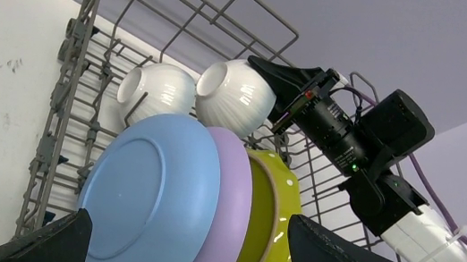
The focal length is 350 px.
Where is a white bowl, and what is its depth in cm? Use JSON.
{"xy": [235, 100], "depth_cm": 43.0}
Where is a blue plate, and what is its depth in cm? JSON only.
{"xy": [150, 195], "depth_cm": 29.9}
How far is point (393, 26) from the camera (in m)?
0.59
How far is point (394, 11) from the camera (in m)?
0.57
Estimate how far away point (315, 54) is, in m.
0.65
